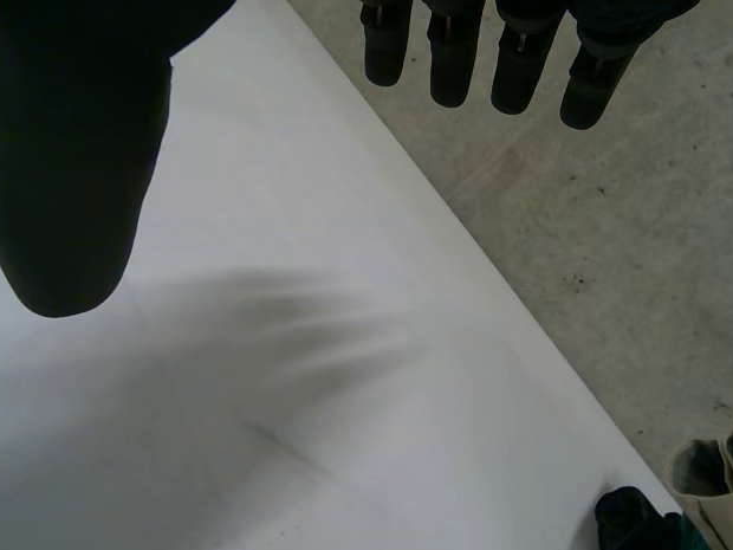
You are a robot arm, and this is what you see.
**please estimate depth for the spot at pixel (149, 308)**
About 19.3 centimetres.

**Is the camera closer to the spot at pixel (146, 521) than to the spot at pixel (202, 111)?**
Yes

**Please tell me the depth of the spot at pixel (239, 387) as seen from the camera.**
20.0 centimetres or so.

**So how much further back is the spot at pixel (611, 328) than the spot at pixel (329, 168), then?**
It's 14.9 centimetres farther away.

**How far does the spot at pixel (69, 438) lie from the point of view of this shot?**
Approximately 14.2 centimetres.

